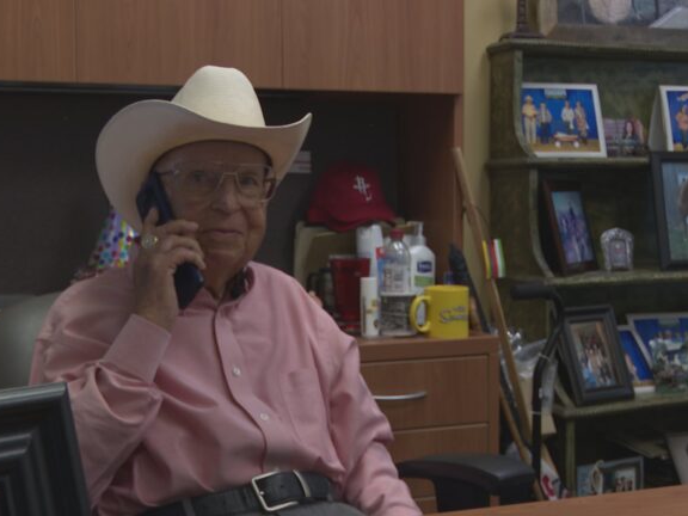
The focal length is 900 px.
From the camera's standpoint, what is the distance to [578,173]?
11.1ft

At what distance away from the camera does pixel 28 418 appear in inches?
18.5

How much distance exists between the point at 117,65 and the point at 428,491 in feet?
4.99

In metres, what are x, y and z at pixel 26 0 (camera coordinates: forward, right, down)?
(2.41, -0.86, -0.70)

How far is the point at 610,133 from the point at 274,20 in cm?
143

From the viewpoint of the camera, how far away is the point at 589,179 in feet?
11.2

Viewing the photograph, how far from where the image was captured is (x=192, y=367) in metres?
1.52

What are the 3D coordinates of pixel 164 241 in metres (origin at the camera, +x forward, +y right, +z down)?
(1.50, -0.30, -0.03)

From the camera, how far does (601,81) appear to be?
11.1 ft

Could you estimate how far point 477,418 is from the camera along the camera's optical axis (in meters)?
2.67

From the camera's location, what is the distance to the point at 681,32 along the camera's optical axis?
3357mm

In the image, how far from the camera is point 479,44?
3279 mm

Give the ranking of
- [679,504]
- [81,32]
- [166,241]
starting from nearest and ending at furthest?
[679,504]
[166,241]
[81,32]

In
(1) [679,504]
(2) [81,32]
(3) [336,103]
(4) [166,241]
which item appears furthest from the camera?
(3) [336,103]

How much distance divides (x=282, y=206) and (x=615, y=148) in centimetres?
126

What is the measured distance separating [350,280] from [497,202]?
79cm

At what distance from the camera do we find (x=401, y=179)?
3221 mm

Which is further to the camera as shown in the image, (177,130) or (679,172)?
(679,172)

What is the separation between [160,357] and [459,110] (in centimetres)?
172

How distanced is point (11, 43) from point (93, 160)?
0.55 m

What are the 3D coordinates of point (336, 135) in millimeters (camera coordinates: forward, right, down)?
(3148, -28, -430)

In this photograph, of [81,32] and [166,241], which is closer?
[166,241]
